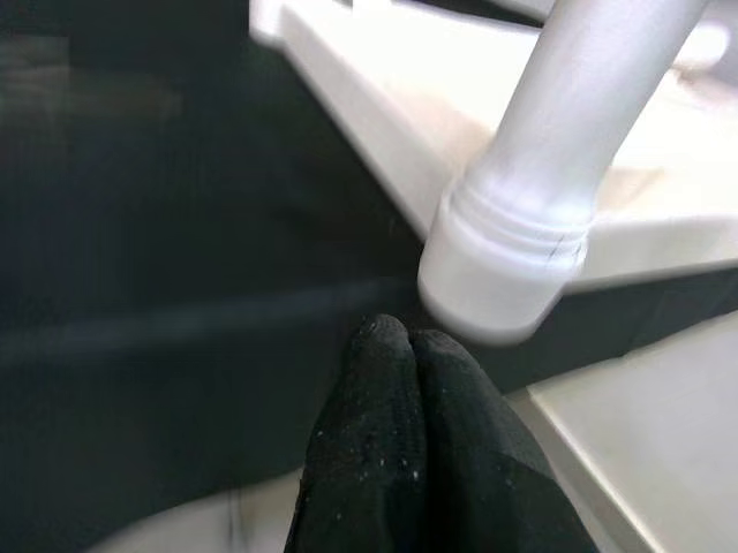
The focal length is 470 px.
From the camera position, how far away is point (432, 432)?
6.6cm

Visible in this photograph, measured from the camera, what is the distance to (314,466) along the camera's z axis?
0.202 feet

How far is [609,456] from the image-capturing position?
2.826ft

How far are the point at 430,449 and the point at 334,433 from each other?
13 millimetres

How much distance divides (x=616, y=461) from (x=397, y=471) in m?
0.964

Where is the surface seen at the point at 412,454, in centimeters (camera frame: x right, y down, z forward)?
(0.5, 2.3, 6.1)

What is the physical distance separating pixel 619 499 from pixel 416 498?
98.4cm

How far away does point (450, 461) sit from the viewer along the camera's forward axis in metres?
0.063

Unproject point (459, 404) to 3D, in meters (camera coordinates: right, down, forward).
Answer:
(0.013, 0.018, 0.067)

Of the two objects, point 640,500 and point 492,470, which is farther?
point 640,500

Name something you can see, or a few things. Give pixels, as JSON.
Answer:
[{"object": "socket", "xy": [502, 271]}]

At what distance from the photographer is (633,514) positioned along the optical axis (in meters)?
0.842

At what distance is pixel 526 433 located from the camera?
2.68 inches

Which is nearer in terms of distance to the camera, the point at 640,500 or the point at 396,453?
the point at 396,453

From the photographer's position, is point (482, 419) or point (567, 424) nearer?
point (482, 419)

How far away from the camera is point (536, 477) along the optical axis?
0.060 meters

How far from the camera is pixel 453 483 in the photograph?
0.199ft
